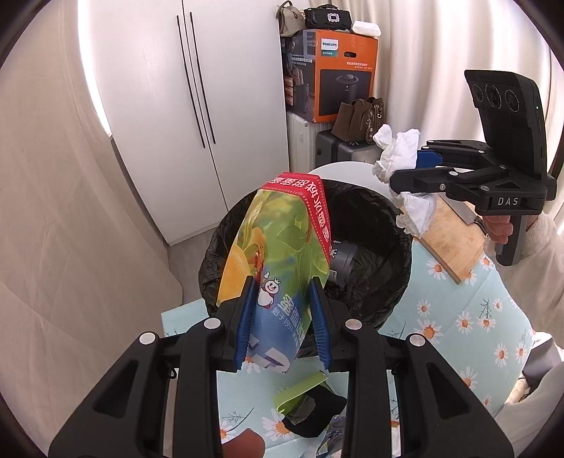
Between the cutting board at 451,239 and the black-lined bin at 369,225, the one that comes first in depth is the black-lined bin.
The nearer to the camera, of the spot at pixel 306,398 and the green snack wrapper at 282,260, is the green snack wrapper at 282,260.
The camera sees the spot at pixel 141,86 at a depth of 0.71 m.
